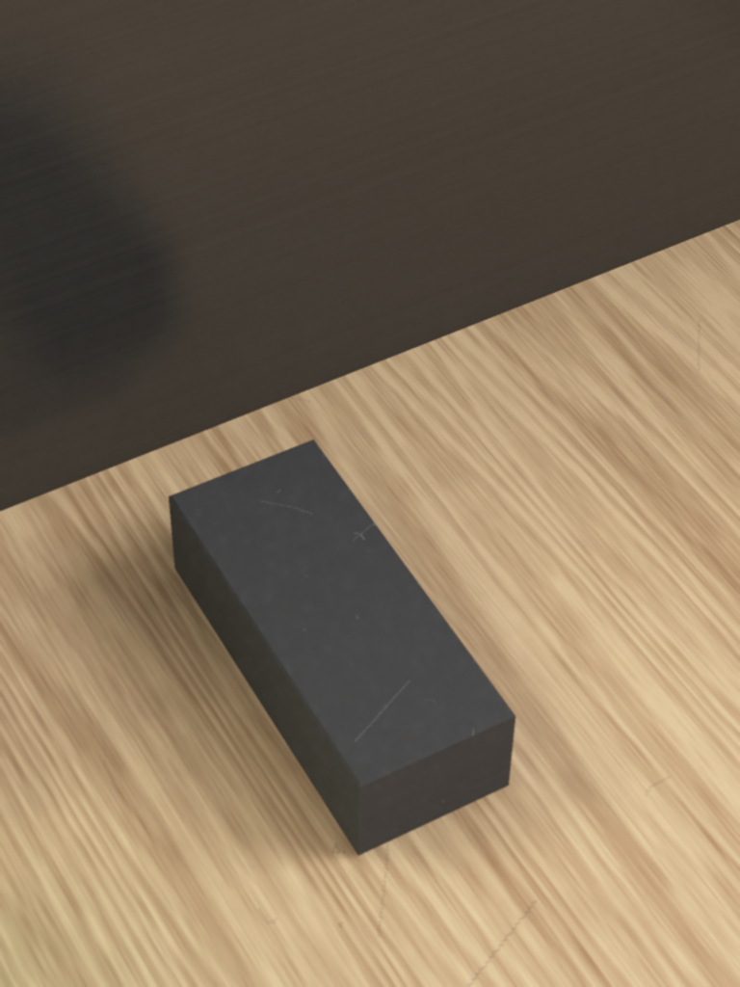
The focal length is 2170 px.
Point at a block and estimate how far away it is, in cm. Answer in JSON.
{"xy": [341, 646], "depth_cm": 48.1}
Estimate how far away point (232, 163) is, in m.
0.503
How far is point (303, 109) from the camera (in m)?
0.503
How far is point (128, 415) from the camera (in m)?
0.544
